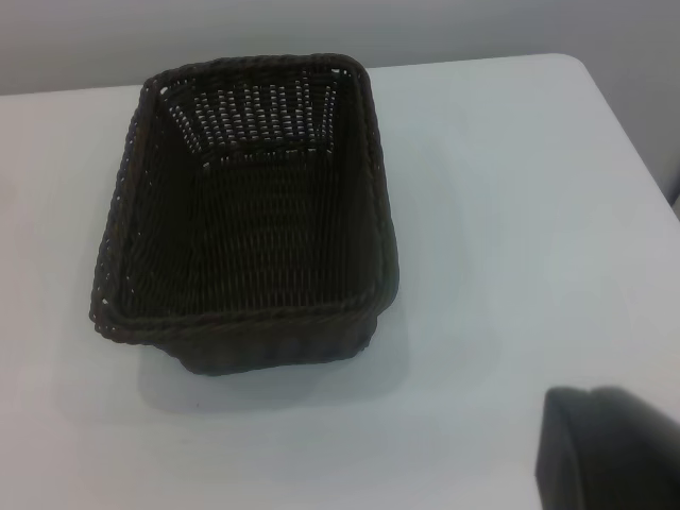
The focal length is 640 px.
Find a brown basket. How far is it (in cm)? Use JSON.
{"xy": [249, 247], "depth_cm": 54.5}
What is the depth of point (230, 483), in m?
0.432
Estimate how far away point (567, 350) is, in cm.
49.0
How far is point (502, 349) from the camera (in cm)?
49.2
